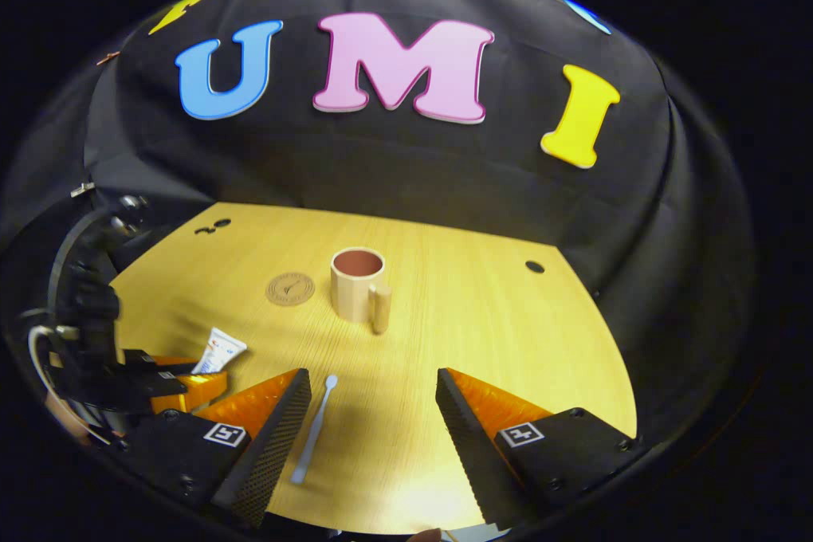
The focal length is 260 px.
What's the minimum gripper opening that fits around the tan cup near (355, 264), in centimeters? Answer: ~7.4 centimeters
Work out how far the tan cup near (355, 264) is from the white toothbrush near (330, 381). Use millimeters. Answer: ~205 millimeters
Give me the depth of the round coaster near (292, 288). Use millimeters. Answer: ~445 millimeters
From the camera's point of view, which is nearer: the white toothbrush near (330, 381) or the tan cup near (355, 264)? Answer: the white toothbrush
